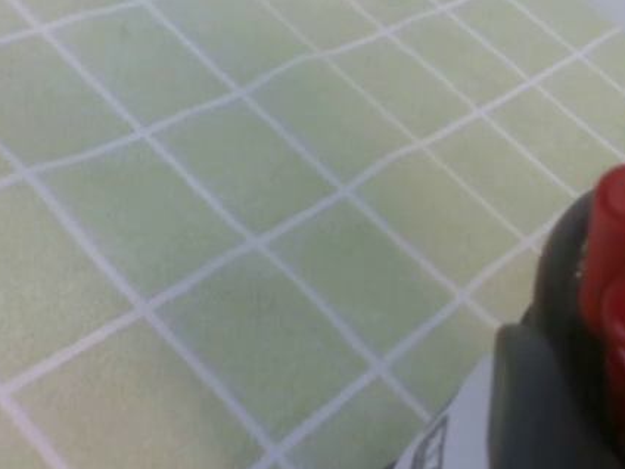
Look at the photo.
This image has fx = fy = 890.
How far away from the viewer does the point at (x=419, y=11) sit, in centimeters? 34.5
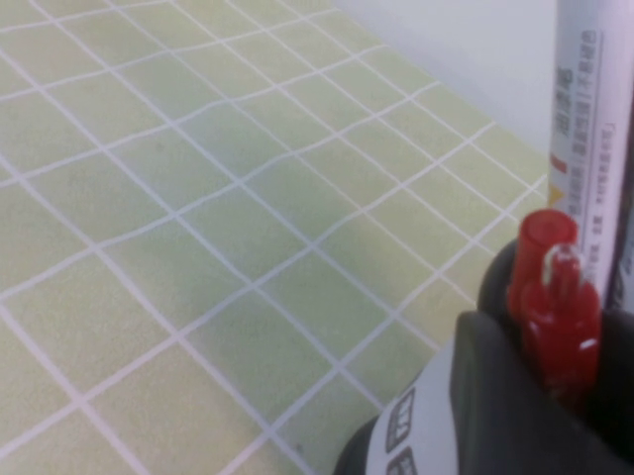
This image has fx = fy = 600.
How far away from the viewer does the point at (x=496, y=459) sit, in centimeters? 6.5
